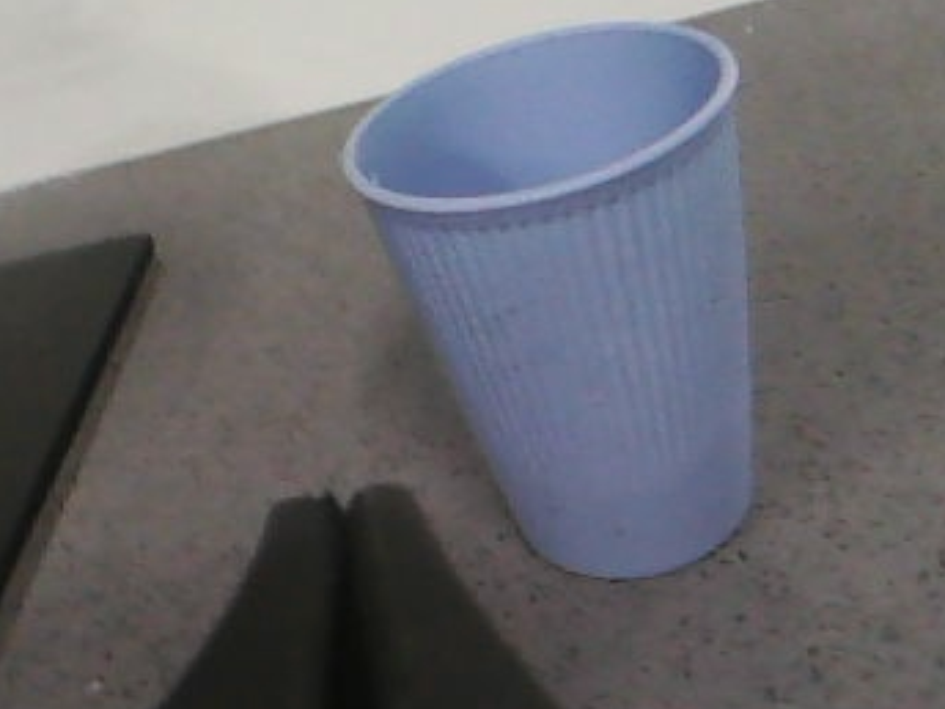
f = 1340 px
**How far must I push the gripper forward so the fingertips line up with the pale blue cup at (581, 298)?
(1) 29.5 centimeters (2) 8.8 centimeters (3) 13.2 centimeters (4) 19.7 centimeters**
3

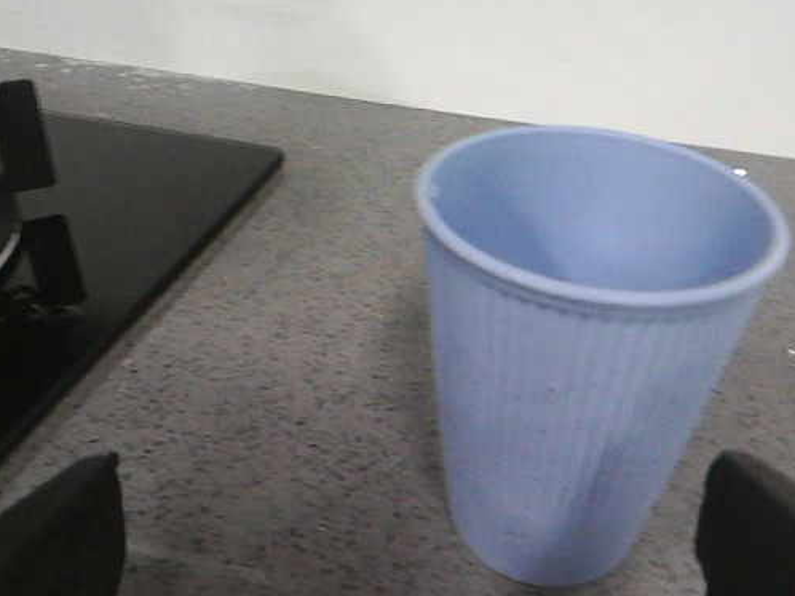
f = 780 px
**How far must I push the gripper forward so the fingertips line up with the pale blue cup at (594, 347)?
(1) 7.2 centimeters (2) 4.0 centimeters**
2

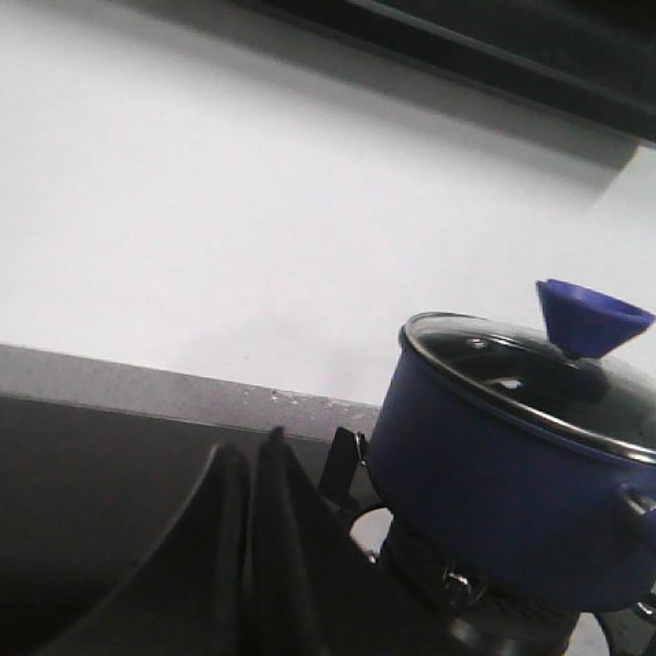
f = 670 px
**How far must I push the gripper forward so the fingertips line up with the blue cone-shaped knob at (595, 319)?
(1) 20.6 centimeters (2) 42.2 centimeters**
1

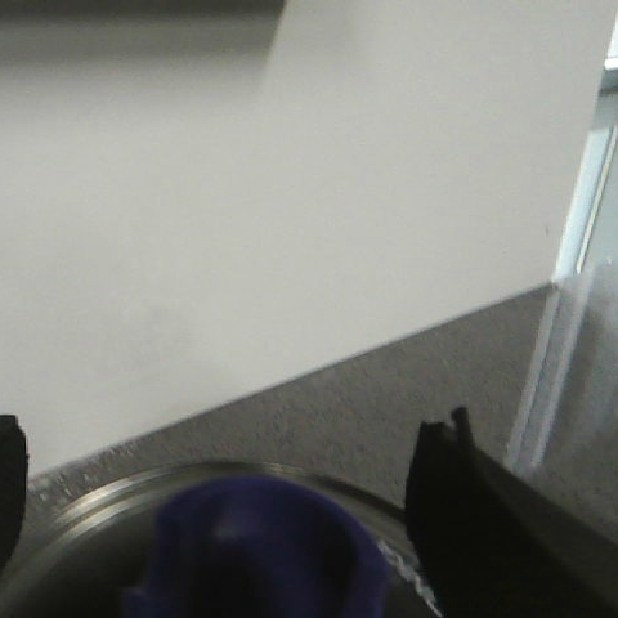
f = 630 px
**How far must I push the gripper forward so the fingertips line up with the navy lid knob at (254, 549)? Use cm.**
3.0 centimeters.

